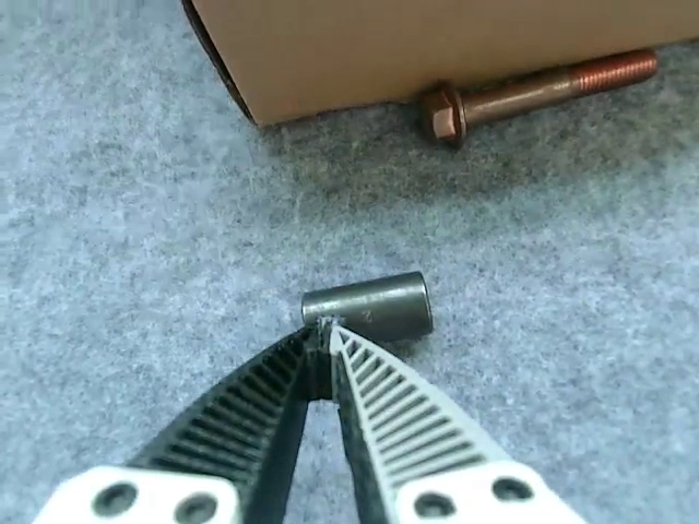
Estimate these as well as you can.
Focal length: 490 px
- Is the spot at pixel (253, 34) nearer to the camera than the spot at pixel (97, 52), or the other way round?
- the spot at pixel (253, 34)
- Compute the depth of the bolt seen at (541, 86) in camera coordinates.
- 15.0 cm
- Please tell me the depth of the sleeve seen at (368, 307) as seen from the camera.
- 13.1 cm
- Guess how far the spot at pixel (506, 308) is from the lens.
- 14.1 cm
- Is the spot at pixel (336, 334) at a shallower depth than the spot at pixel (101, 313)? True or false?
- true
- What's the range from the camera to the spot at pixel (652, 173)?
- 14.7 cm
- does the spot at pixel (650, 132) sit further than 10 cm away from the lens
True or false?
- true
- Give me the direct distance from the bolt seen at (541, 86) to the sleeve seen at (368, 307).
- 8.6 cm
